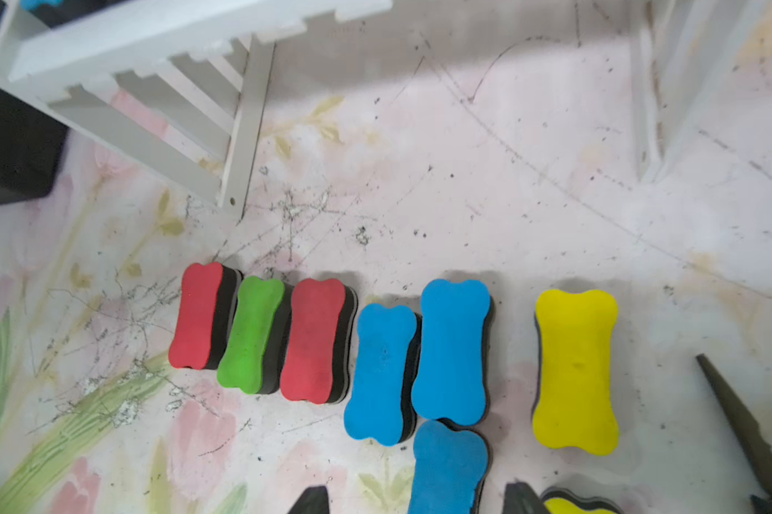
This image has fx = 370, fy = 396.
**Question:** Quick check: the blue eraser at (448, 395) wider than 0.015 metres?
**Answer:** yes

